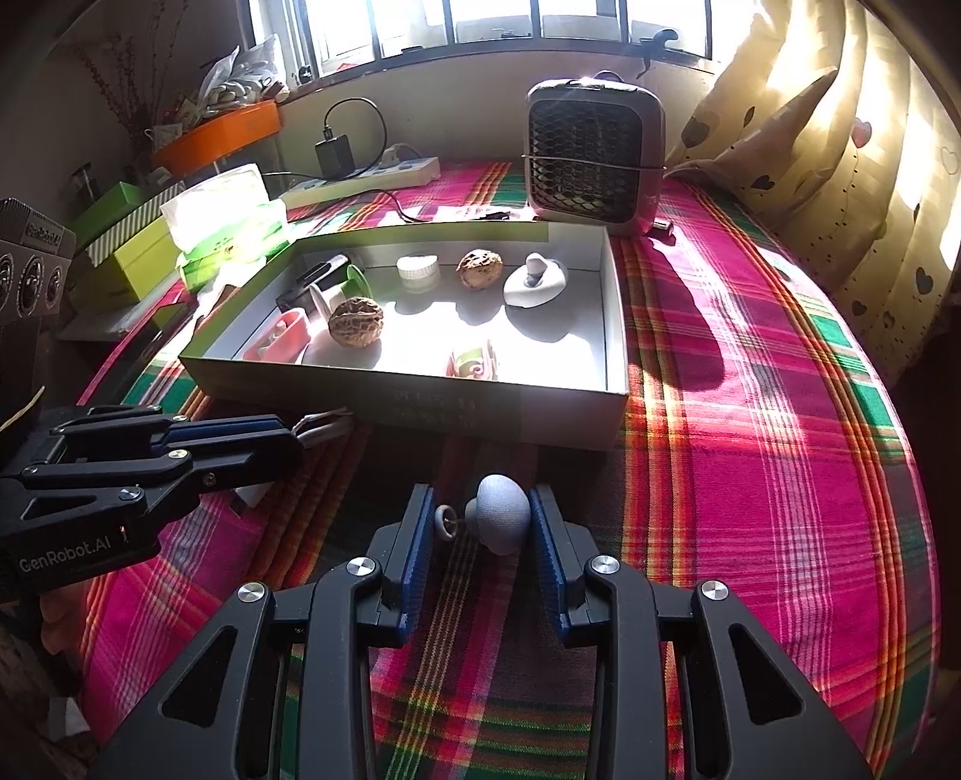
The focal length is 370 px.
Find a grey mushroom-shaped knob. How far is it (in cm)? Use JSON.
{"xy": [503, 521], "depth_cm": 10.3}
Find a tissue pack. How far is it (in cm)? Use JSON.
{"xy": [223, 222], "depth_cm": 30.8}
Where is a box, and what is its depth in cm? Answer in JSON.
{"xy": [421, 402], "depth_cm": 14.5}
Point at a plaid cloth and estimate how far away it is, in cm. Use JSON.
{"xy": [751, 390], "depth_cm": 15.6}
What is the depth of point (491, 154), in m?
0.519
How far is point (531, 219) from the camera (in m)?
0.303
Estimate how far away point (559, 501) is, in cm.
13.5
